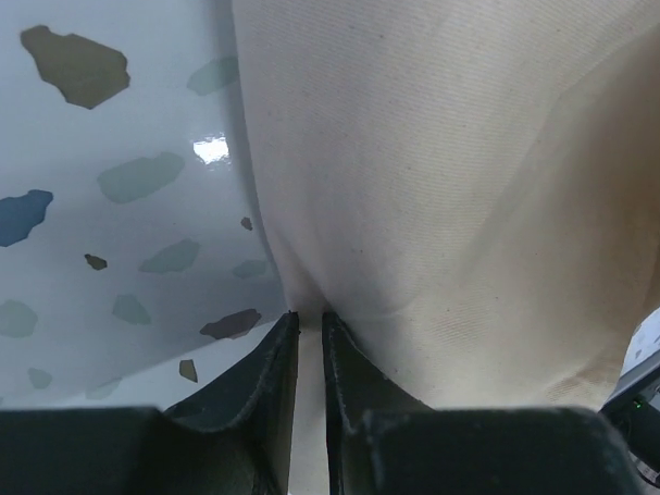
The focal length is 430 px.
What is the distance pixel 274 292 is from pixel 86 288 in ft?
0.191

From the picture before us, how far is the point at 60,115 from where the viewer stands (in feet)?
0.305

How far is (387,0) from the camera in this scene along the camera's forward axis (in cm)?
8.6

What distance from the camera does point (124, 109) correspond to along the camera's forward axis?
9.9 centimetres

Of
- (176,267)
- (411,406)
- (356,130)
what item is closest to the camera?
(411,406)

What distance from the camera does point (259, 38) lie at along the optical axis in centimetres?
9.5

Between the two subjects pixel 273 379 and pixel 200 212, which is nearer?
pixel 273 379

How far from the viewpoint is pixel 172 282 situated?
0.417 feet

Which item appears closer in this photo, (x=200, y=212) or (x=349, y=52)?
(x=349, y=52)

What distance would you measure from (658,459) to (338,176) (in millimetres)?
594

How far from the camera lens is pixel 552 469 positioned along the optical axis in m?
0.031

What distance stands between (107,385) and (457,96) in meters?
0.132

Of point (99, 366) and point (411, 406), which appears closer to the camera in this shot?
point (411, 406)

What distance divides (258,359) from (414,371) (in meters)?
0.073

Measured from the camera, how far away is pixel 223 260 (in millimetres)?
132

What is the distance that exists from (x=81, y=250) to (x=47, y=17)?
5.3cm

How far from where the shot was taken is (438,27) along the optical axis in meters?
0.089

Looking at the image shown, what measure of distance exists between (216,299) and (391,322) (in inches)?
2.25

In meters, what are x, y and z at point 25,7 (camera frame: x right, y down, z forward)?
(-0.059, -0.046, 0.082)

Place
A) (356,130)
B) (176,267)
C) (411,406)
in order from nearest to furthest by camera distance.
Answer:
(411,406) < (356,130) < (176,267)

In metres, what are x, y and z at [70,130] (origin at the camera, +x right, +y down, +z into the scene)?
(-0.058, -0.026, 0.095)

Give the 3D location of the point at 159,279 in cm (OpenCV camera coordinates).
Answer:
(-5.0, 0.9, 12.4)

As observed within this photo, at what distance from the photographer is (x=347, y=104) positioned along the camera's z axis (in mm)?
98
